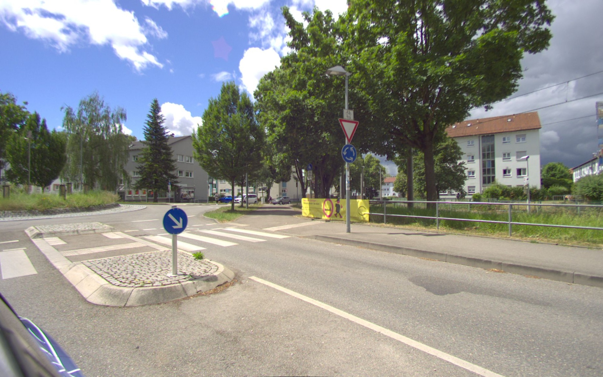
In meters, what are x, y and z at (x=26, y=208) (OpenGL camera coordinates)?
(-16.79, -1.27, -19.50)

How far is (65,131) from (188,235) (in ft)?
162

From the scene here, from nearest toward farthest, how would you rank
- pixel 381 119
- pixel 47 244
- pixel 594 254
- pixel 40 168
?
pixel 594 254
pixel 47 244
pixel 381 119
pixel 40 168

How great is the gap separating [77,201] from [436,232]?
2405 centimetres

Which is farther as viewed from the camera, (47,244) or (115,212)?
(115,212)

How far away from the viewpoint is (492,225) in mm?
9427

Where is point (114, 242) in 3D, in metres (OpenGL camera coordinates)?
(-5.35, -1.57, -9.20)

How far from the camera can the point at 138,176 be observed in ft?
188

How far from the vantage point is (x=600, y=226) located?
762 cm

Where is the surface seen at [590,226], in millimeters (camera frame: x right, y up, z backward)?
(7450, -963, -7941)

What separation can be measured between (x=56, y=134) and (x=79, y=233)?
1367 inches

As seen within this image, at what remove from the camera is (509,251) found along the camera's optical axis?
21.2 ft

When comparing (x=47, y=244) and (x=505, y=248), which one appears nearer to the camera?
(x=505, y=248)

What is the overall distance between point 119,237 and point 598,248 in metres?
12.8

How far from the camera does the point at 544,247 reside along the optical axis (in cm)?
698

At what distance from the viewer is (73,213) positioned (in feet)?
68.8

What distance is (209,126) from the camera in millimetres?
19762

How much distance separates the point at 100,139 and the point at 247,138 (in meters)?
36.2

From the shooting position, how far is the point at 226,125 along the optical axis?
2027 cm

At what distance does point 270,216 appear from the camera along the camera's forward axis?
60.1 feet

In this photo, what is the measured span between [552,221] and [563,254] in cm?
296

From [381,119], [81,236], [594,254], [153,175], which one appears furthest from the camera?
[153,175]
